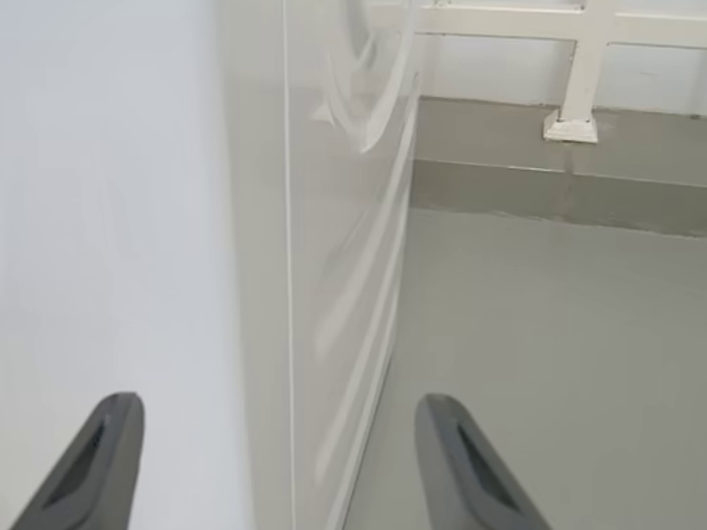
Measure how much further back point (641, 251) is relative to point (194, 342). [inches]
30.5 inches
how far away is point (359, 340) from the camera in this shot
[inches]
18.7 inches
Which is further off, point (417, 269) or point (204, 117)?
point (417, 269)
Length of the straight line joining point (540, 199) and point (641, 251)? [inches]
5.9 inches
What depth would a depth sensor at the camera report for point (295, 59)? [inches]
8.7 inches
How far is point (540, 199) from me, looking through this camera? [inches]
40.9 inches
